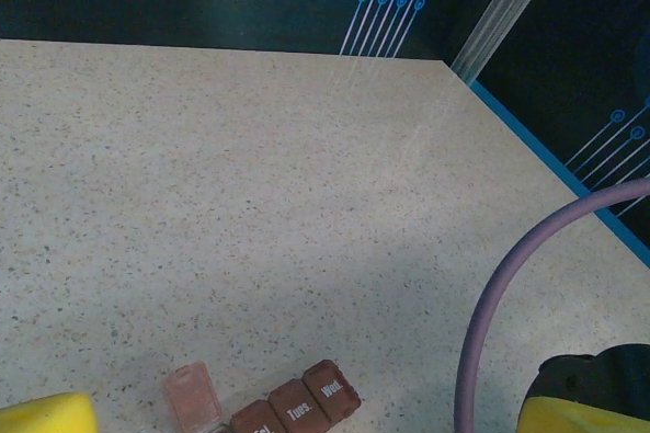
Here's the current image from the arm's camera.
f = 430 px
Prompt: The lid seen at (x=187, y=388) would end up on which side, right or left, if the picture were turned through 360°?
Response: left

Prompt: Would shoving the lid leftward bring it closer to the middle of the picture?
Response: no

